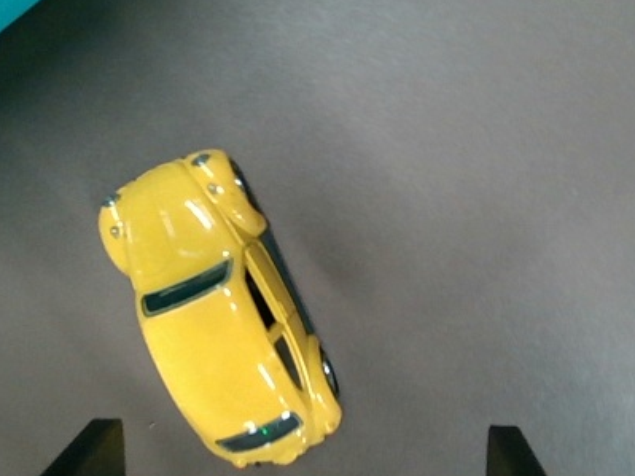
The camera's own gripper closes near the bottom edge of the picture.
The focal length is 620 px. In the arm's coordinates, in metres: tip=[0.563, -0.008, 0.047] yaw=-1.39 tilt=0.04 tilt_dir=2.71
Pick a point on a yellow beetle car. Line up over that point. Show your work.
Yellow beetle car: pixel (242, 363)
Going straight down, the gripper lands at: (315, 410)
Offset right in the image ≈ -0.021 m
Offset up in the image ≈ 0.020 m
Image right, in the arm's axes = (cos(yaw), sin(yaw)) = (cos(-1.39), sin(-1.39)) = (0.180, -0.984)
Image up, in the arm's axes = (-sin(yaw), cos(yaw)) = (0.984, 0.180)
Move = offset right × image right + offset up × image up = -0.021 × (0.180, -0.984) + 0.020 × (0.984, 0.180) = (0.016, 0.024) m
Target = tip + move = (0.563, -0.008) + (0.016, 0.024) = (0.579, 0.016) m
Length of the move = √(0.016² + 0.024²) = 0.029 m
Lined up before moving (within 0.02 m)? 0.029 ≥ 0.02, so no
